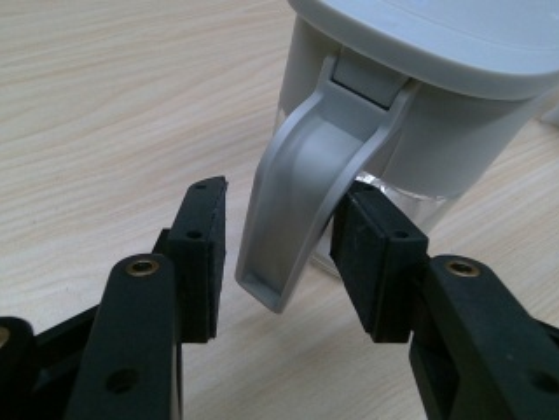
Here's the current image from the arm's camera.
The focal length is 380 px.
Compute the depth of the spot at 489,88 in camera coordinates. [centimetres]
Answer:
9.1 cm, roughly.
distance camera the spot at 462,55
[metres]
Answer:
Depth: 0.089 m.
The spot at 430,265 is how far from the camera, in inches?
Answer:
That's 3.0 in.
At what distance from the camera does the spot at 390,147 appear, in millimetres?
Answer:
99 mm.
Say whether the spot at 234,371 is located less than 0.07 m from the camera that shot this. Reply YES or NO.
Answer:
NO
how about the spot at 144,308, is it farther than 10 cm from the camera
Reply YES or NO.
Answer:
NO
